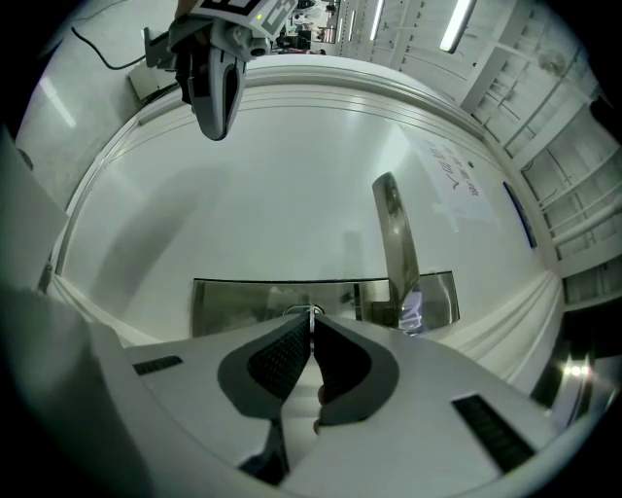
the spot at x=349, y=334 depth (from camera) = 2.8 in.
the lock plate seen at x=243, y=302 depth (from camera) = 5.4 in.
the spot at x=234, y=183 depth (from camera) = 7.8 in.
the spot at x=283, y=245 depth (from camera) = 6.6 in.
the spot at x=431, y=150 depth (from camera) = 11.1 in.
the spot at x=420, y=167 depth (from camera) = 9.6 in.
